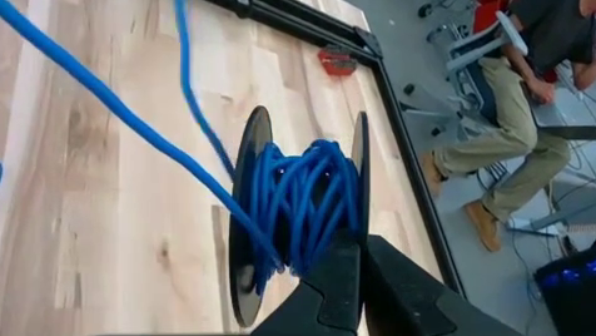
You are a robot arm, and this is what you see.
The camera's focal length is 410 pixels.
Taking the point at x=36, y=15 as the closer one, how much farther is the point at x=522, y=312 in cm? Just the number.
165.1
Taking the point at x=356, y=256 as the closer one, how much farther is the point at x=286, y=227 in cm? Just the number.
3.3
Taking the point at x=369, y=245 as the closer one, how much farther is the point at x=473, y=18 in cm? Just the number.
298.0
